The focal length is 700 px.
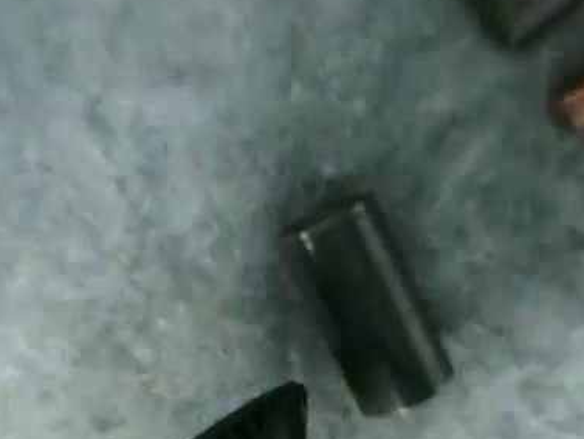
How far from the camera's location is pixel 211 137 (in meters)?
0.12

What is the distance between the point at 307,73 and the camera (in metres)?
0.12

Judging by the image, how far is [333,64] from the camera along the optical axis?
0.12 m

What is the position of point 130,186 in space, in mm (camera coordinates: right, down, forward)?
(-27, -5, 122)

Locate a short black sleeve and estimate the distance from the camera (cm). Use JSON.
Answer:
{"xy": [364, 303], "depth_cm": 11.1}

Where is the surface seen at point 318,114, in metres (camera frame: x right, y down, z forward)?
(0.005, -0.018, 0.121)

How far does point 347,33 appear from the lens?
120 mm

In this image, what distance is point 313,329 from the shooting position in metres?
0.12

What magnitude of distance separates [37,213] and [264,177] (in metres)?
0.04

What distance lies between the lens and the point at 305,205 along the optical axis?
0.12 meters

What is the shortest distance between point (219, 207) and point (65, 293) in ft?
0.10

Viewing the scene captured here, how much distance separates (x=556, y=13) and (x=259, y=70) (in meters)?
0.05

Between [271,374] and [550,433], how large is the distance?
53 millimetres

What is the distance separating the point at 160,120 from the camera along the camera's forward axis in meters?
0.12

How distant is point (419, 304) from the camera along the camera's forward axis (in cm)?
11.5
